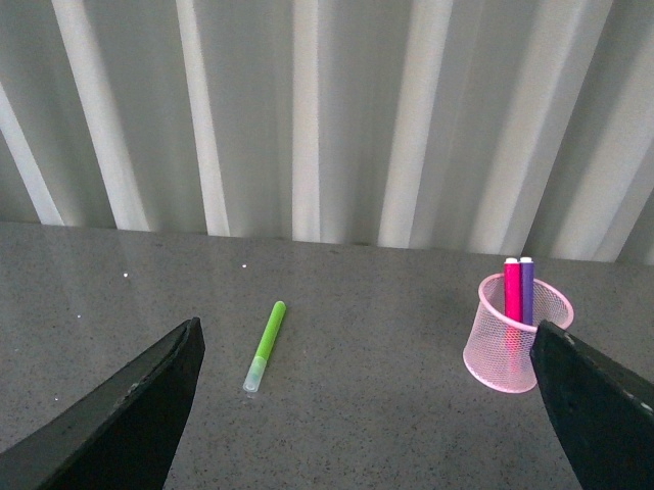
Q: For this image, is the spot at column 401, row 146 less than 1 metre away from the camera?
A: yes
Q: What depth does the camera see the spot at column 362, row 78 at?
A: 0.561 metres
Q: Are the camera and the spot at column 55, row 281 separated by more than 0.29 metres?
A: yes
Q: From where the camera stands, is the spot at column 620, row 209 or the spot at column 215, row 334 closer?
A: the spot at column 215, row 334
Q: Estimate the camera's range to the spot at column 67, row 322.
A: 0.495 metres
